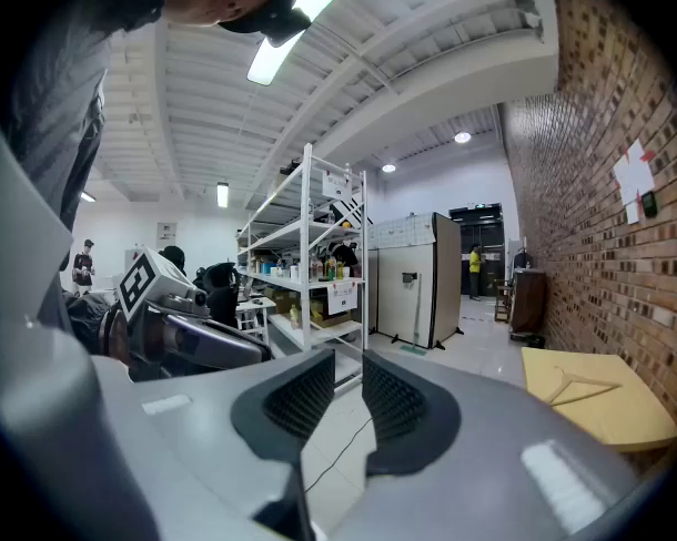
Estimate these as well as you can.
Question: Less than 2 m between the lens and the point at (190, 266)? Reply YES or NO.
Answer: NO

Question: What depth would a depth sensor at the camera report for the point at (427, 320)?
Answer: 1.9 m

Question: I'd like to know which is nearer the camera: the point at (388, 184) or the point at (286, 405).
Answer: the point at (286, 405)

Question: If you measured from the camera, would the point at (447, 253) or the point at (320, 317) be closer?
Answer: the point at (320, 317)

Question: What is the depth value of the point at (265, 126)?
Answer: 1.7 m

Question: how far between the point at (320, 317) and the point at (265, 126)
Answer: 2.4 m

